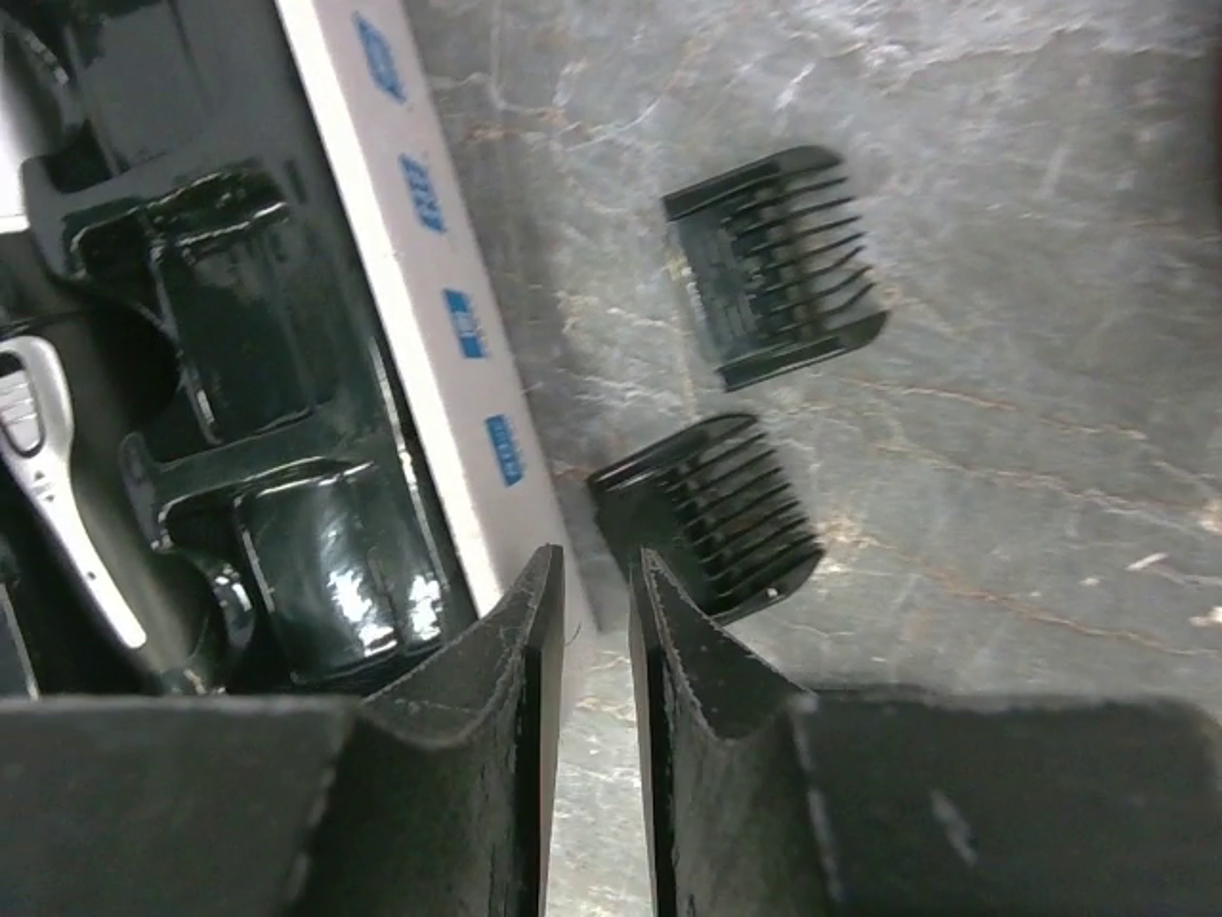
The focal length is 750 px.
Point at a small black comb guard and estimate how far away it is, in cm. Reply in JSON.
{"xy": [766, 237], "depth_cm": 17.3}
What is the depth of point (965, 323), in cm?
17.7
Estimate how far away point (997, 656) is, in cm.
18.8
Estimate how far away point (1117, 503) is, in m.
0.177
